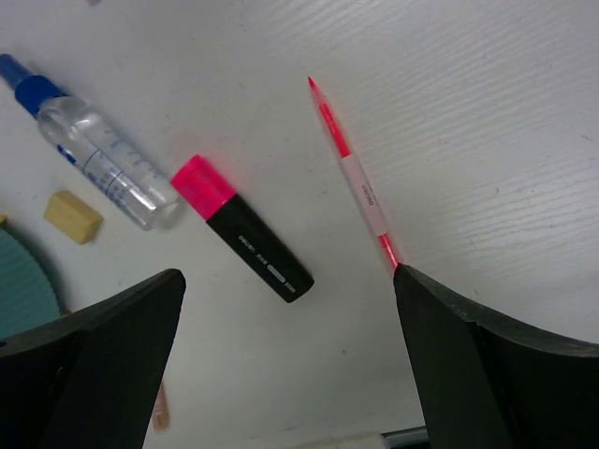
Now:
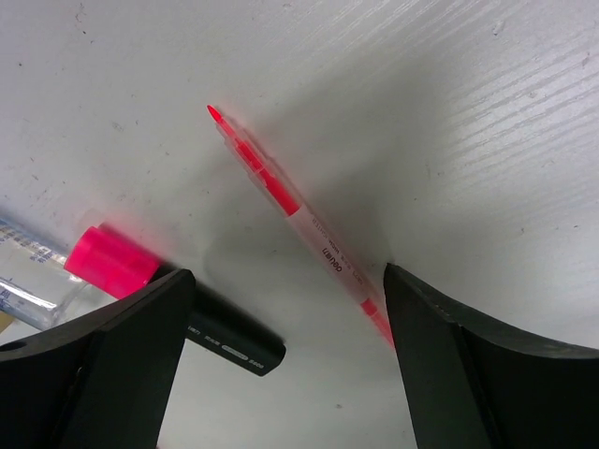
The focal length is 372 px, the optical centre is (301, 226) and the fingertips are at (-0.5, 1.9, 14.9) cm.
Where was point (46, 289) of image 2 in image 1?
[152, 195]
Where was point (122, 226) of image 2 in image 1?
[218, 159]
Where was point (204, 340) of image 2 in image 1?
[254, 259]
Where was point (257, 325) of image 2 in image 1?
[295, 258]
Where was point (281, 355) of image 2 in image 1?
[308, 286]
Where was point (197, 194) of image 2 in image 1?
[281, 140]
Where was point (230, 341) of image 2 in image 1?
[275, 263]
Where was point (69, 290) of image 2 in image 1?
[166, 201]
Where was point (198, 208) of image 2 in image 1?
[278, 151]
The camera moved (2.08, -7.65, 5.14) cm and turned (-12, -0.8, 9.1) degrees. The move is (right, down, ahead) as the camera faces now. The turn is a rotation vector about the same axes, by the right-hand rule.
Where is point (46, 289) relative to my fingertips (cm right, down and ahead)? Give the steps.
Match in image 1: (152, 195)
Lens distortion: small
Without the rotation = (152, 195) rotated by (12, 0.8, -9.1) degrees = (144, 139)
Parallax in y = 139 - 289 = -150 px
Pixels from centre = 139 - 226 = -87 px
Depth = (focal length × move down - pixels from centre × move ahead) / parallax = (372 × (-7.65) - (-87) × 5.14) / (-150) = (-2845.8 - (-447.18)) / (-150) = -2398.62 / (-150) = 16.0 cm
Right of the camera = (x - centre x) × depth / focal length = (46 - 301) × 16.0 / 372 = -11.0 cm
Down from the camera = (y - centre y) × depth / focal length = (289 - 226) × 16.0 / 372 = 2.7 cm
Offset = (right, down, depth) - fingertips = (-11.0, 2.7, 16.0) - (-0.5, 1.9, 14.9) = (-10.5, 0.8, 1.1) cm
Between the fingers? no
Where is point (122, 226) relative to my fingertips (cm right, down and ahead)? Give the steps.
Match in image 1: (218, 159)
Lens distortion: small
Without the rotation = (218, 159) rotated by (12, 0.8, -9.1) degrees = (202, 90)
Parallax in y = 90 - 226 = -136 px
Pixels from centre = 90 - 226 = -136 px
Depth = (focal length × move down - pixels from centre × move ahead) / parallax = (372 × (-7.65) - (-136) × 5.14) / (-136) = (-2845.8 - (-699.04)) / (-136) = -2146.76 / (-136) = 15.8 cm
Right of the camera = (x - centre x) × depth / focal length = (122 - 301) × 15.8 / 372 = -7.6 cm
Down from the camera = (y - centre y) × depth / focal length = (226 - 226) × 15.8 / 372 = 0.0 cm
Offset = (right, down, depth) - fingertips = (-7.6, 0.0, 15.8) - (-0.5, 1.9, 14.9) = (-7.1, -1.9, 0.9) cm
Between the fingers? no
